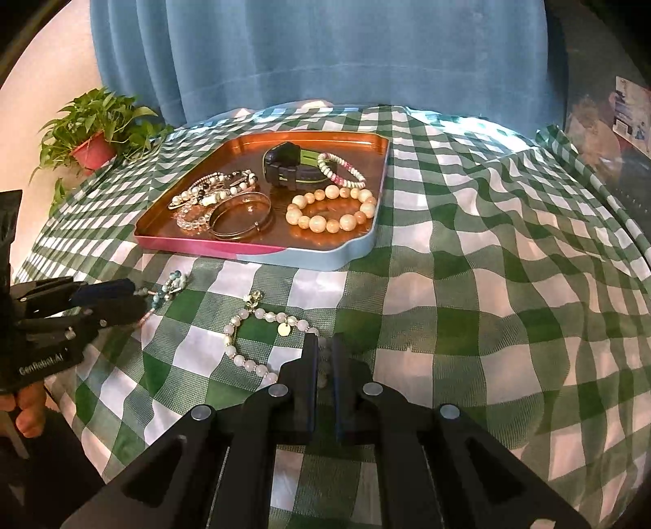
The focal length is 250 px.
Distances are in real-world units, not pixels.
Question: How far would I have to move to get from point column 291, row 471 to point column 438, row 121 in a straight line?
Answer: 54.2 cm

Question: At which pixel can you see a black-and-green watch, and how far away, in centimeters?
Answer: column 285, row 167, 22.0 cm

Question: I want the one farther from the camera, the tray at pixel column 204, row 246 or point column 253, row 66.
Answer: Point column 253, row 66

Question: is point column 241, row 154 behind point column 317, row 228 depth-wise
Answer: Yep

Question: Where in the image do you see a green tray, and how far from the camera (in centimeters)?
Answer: Not found

